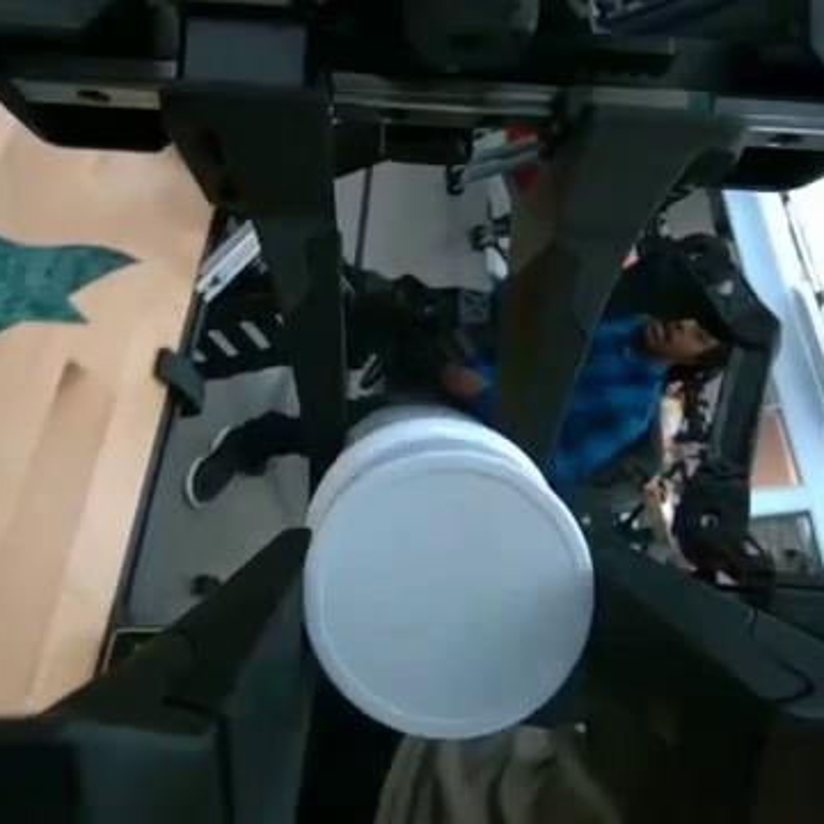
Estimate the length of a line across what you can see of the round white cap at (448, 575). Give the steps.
Physical size ~ 3.6 cm
Edges: (448, 449), (448, 738)
Apparent size = 738 - 449 = 289 px
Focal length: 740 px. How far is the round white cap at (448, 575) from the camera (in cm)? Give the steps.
Distance from the camera = focal length * physical size / apparent size = 740 * 3.6 / 289 = 9.2 cm
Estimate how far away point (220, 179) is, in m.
0.142
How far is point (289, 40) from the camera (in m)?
0.125
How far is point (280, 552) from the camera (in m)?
0.095
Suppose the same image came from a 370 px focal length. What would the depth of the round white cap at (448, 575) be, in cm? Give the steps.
Distance from the camera = focal length * physical size / apparent size = 370 * 3.6 / 289 = 4.6 cm
